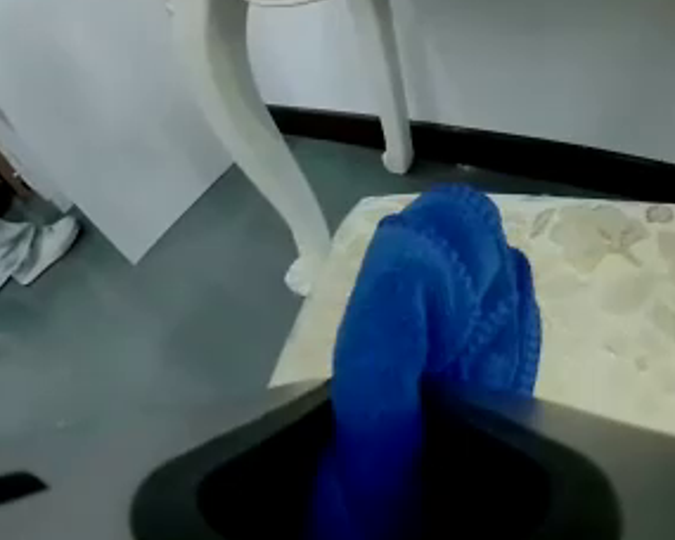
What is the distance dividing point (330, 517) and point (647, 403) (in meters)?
0.105

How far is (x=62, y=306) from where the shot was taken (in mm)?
934

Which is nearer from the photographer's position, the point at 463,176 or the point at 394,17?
the point at 394,17

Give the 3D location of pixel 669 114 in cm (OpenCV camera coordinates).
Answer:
(57.5, -24.7, 42.4)

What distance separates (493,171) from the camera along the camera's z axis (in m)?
0.740

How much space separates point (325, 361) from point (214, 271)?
74.2 centimetres

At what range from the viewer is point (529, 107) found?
1.908 ft

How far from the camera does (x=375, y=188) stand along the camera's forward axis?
32.53 inches

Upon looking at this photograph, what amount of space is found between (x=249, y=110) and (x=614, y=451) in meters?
0.418

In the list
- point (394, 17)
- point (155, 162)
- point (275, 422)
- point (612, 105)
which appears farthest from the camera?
point (155, 162)

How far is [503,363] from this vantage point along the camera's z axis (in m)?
0.109

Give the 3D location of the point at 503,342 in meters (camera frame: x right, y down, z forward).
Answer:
(0.053, 0.025, 0.109)

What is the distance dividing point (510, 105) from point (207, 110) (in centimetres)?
56.4

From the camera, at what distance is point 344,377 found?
9.8cm

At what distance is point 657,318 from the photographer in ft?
0.345

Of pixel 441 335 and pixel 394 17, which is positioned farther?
pixel 394 17

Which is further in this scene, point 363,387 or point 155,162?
point 155,162

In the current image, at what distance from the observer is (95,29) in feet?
1.963

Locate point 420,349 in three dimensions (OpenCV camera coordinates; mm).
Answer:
(23, 22, 98)

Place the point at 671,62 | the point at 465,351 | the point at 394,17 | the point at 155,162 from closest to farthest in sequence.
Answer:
1. the point at 465,351
2. the point at 671,62
3. the point at 394,17
4. the point at 155,162

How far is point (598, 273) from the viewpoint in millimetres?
124

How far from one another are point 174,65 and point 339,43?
0.437m
